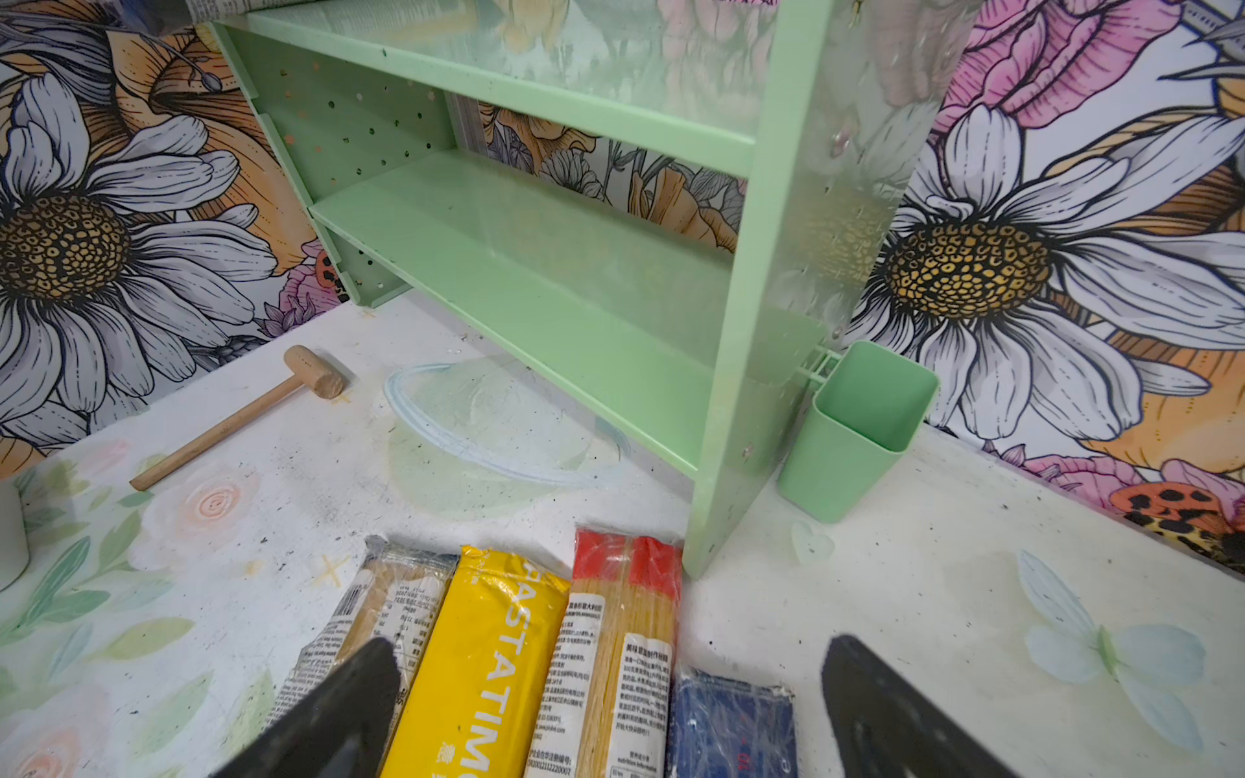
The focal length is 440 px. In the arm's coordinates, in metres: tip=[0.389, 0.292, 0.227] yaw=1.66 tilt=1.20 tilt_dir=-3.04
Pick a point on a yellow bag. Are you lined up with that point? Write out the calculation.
Yellow bag: pixel (473, 703)
Spot straight below the gripper: (618, 762)
Offset right in the image ≈ -0.083 m
Offset up in the image ≈ 0.026 m
Image right, in the arm's axes = (cos(yaw), sin(yaw)) = (cos(1.66), sin(1.66)) = (-0.089, 0.996)
Image up, in the arm's axes = (-sin(yaw), cos(yaw)) = (-0.996, -0.089)
Move = offset right × image right + offset up × image up = -0.083 × (-0.089, 0.996) + 0.026 × (-0.996, -0.089) = (-0.019, -0.085) m
New position = tip + move = (0.389, 0.292) + (-0.019, -0.085) = (0.370, 0.207) m
Length of the move = √((-0.019)² + (-0.085)²) = 0.087 m
Lined up (within 0.02 m)? 0.087 ≥ 0.02, so no
